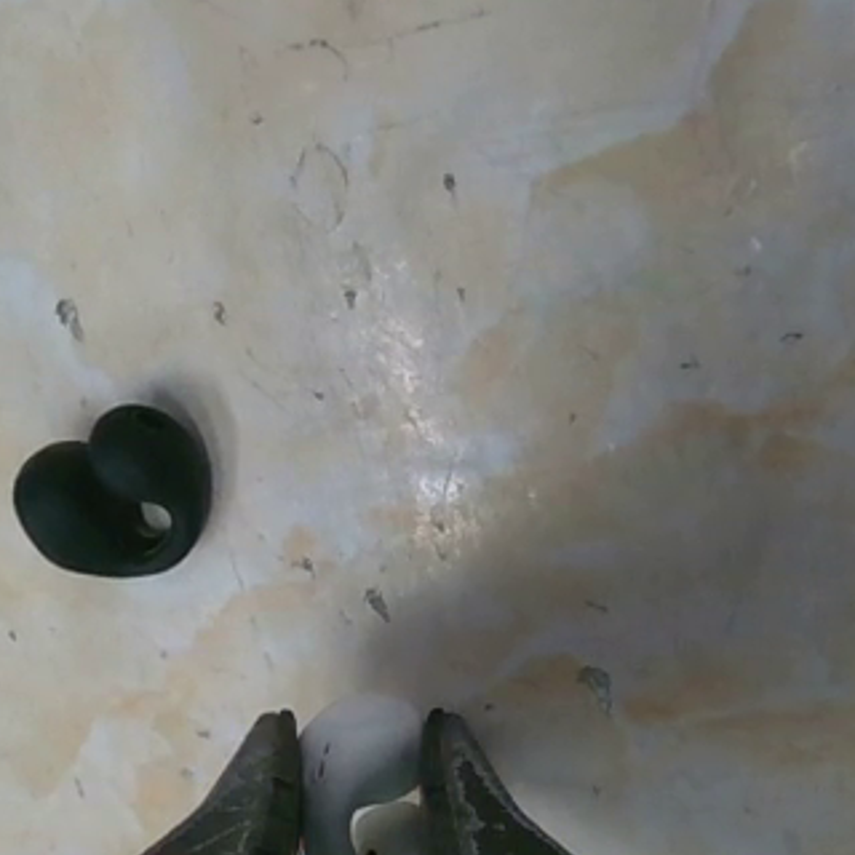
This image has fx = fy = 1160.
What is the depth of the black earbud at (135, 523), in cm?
16.0
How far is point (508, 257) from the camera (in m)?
0.121
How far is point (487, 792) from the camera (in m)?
0.113
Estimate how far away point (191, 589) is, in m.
0.164
